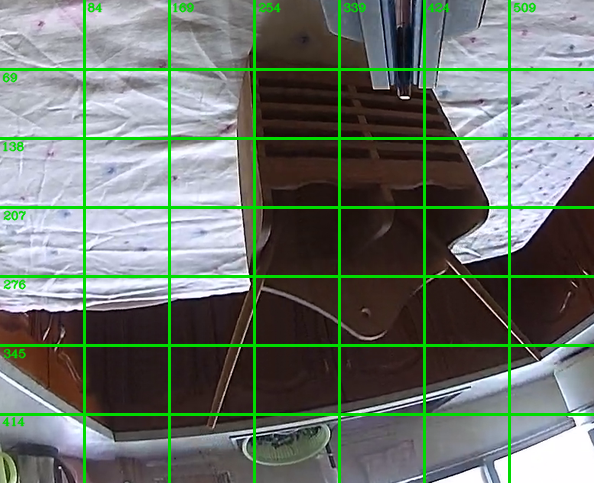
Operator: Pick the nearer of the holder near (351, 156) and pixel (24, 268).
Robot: the holder near (351, 156)
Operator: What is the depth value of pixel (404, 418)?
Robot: 183.8 centimetres
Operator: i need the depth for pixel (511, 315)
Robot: 157.0 centimetres
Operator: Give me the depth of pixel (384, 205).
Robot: 26.9 centimetres
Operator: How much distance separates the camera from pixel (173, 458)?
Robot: 157.7 centimetres
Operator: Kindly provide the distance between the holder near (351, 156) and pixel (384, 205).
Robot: 3.9 centimetres
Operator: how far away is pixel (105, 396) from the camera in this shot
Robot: 125.1 centimetres
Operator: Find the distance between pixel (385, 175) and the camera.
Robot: 27.9 centimetres
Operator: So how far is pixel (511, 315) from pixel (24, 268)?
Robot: 155.5 centimetres
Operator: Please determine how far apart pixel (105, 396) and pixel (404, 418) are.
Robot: 118.8 centimetres
